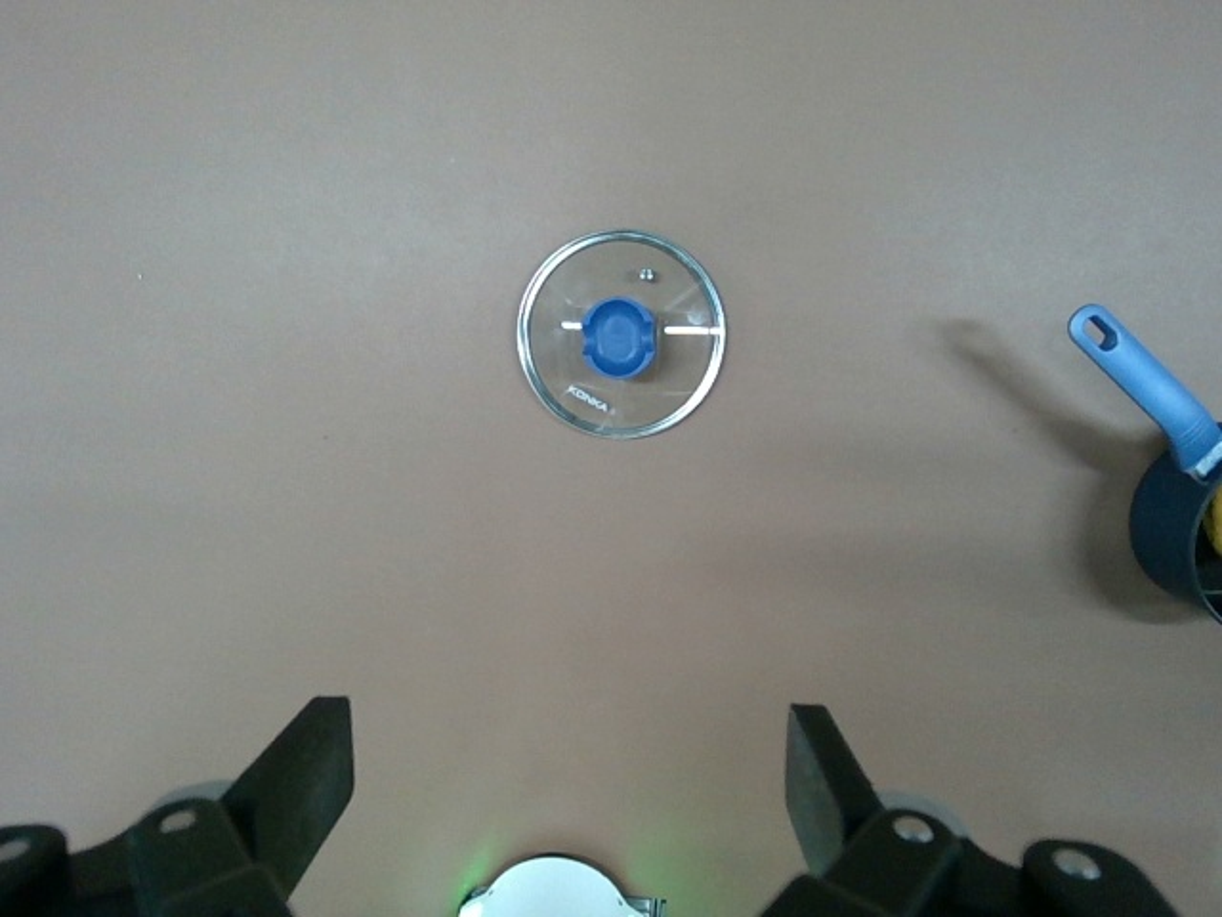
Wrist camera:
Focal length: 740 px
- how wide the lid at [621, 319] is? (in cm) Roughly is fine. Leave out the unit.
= 17
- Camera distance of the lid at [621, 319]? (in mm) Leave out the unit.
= 568
